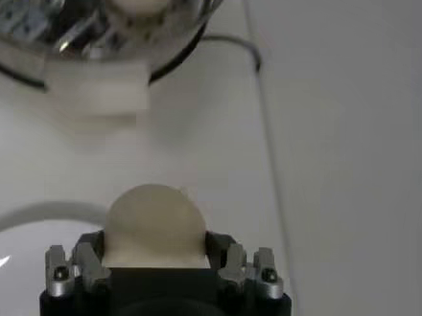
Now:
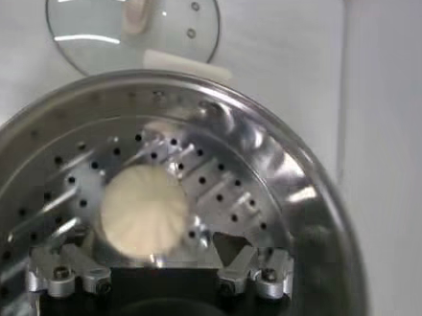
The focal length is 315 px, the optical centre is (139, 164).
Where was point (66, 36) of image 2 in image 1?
out of view
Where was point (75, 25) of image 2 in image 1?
out of view
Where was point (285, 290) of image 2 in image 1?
on the gripper
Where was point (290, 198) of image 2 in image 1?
out of view
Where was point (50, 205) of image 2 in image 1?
out of view
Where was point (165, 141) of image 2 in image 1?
out of view
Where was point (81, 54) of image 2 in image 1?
out of view
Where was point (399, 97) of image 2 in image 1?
out of view
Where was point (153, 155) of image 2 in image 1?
out of view
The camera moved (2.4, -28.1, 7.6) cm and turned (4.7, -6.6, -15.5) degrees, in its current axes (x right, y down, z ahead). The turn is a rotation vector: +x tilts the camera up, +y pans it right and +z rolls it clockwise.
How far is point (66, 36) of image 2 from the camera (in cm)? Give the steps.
In image 1: out of view, so can't triangulate
Depth ≈ 48.4 cm
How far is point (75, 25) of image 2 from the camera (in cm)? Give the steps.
In image 1: out of view, so can't triangulate
Depth ≈ 49.0 cm
